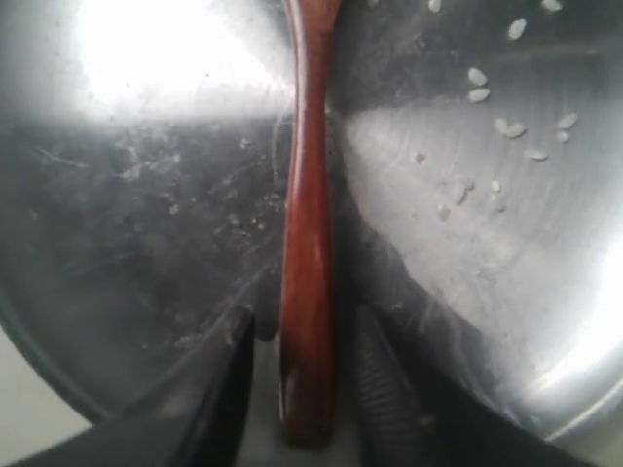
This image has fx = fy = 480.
Has the point at column 282, row 241 got more than 70 millimetres of space between it and the camera? True or false?

True.

The point at column 221, row 232 is how far from the camera in mm? No need to be exact.

About 129 millimetres.

Say the depth of the point at column 541, row 250. (in mm) No need to be exact.

About 126 millimetres.

